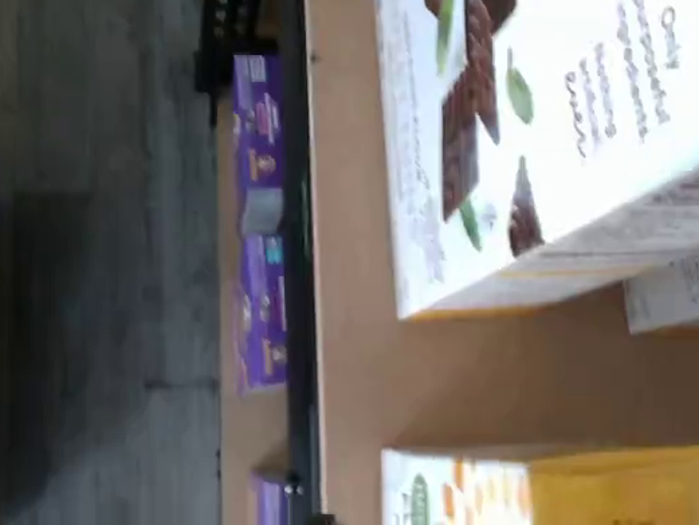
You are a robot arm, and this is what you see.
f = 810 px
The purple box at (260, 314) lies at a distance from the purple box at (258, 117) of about one hundred eighty-eight millimetres.
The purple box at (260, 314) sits seven hundred twenty-eight millimetres from the camera.
